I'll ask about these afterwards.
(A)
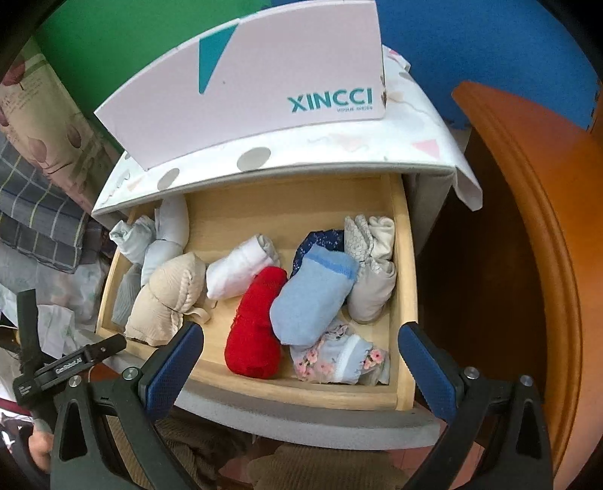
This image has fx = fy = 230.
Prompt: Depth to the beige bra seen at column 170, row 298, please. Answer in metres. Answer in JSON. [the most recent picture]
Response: {"result_m": 0.247}

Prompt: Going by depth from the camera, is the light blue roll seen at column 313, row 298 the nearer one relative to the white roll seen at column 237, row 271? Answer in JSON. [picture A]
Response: {"result": true}

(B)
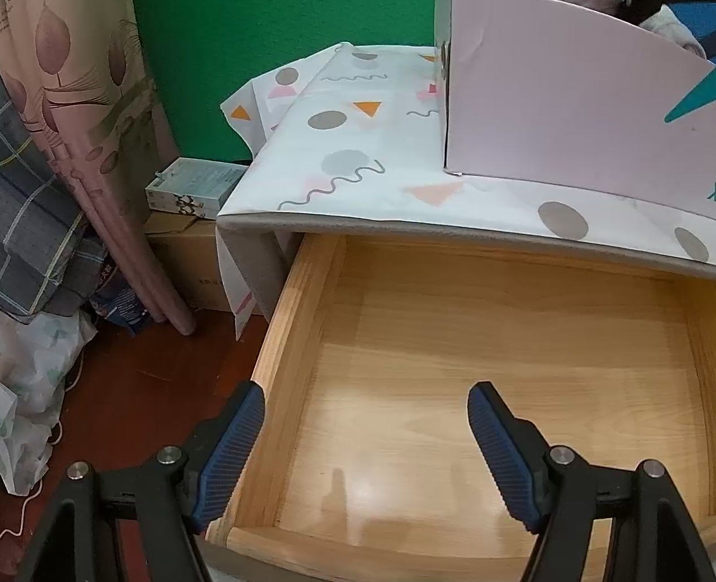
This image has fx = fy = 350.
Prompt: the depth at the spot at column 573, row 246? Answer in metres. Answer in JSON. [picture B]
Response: {"result_m": 0.154}

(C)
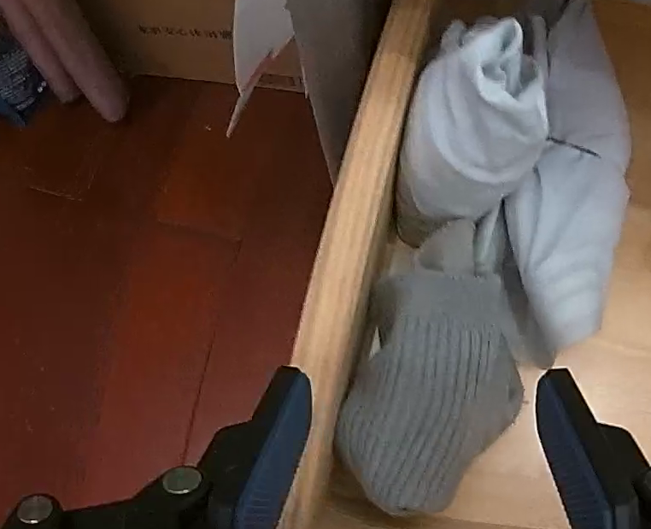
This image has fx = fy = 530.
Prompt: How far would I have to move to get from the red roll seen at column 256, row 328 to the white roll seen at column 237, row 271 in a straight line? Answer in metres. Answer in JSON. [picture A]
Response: {"result_m": 0.068}

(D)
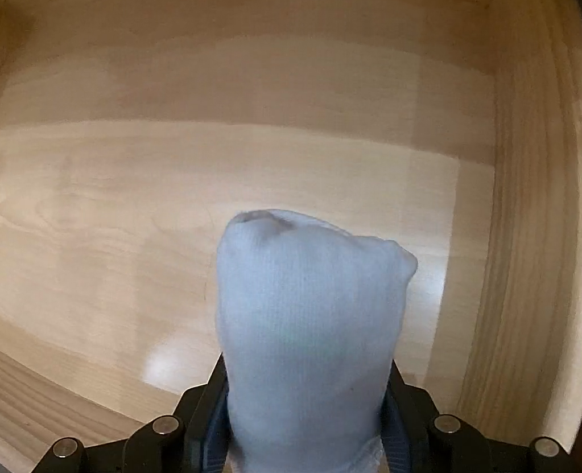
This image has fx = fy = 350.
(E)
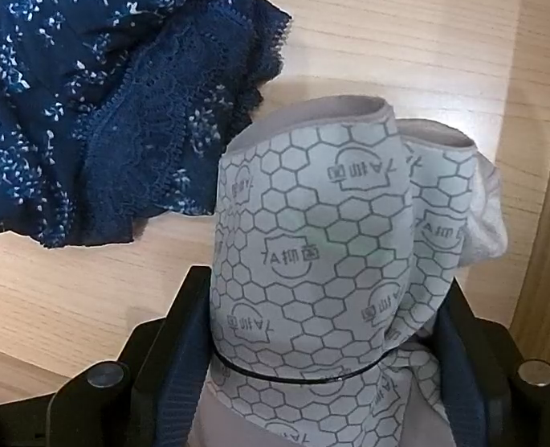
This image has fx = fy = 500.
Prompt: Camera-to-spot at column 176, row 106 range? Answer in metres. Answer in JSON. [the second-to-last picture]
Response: {"result_m": 0.168}

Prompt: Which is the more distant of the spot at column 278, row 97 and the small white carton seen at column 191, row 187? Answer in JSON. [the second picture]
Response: {"result": "small white carton seen at column 191, row 187"}

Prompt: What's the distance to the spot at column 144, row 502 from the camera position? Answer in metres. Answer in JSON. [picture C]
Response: {"result_m": 0.076}

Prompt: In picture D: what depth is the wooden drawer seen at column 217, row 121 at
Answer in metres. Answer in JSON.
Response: {"result_m": 0.164}

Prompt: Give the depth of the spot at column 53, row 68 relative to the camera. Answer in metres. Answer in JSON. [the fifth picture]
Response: {"result_m": 0.116}

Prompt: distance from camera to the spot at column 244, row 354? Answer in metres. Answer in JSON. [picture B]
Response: {"result_m": 0.641}

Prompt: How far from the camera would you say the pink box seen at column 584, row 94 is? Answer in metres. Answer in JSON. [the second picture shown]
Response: {"result_m": 0.130}

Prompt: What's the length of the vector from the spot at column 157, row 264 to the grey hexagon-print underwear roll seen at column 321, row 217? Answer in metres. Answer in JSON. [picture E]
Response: {"result_m": 0.083}

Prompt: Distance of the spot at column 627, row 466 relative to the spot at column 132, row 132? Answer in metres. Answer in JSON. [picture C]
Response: {"result_m": 0.657}

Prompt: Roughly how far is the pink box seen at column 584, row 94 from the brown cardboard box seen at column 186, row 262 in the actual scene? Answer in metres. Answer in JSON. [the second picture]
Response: {"result_m": 0.628}

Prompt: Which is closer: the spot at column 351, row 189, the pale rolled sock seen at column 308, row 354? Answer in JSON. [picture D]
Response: {"result": "pale rolled sock seen at column 308, row 354"}

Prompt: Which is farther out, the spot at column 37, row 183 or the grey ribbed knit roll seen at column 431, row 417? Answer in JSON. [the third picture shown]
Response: {"result": "spot at column 37, row 183"}

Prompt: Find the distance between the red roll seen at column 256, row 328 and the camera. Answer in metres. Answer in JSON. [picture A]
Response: {"result_m": 0.224}

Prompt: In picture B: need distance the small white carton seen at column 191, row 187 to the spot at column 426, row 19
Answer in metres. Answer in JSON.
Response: {"result_m": 0.480}

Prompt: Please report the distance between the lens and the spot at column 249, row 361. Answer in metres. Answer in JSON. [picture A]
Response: {"result_m": 0.210}

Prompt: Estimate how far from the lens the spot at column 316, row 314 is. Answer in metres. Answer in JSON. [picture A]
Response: {"result_m": 0.213}

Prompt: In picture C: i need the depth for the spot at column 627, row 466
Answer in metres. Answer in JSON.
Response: {"result_m": 0.074}

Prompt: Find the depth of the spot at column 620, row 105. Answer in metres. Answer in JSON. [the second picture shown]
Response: {"result_m": 0.126}

